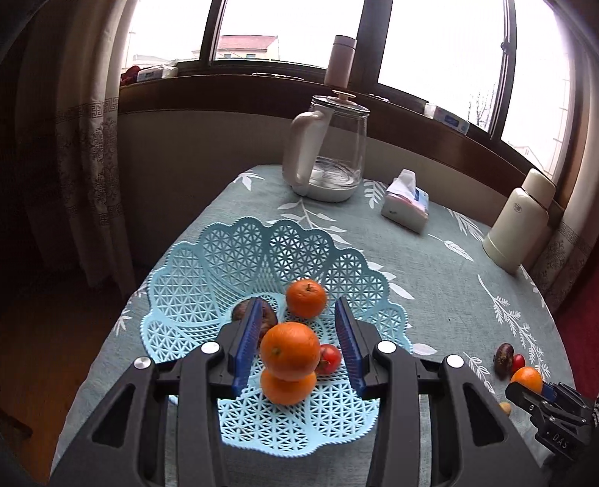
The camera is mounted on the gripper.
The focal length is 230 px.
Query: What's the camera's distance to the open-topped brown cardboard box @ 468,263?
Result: This image doesn't seem to have an open-topped brown cardboard box in it.
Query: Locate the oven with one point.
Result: I can't answer that: there isn't an oven in the photo.
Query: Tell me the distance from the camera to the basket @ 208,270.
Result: About 20.9 cm
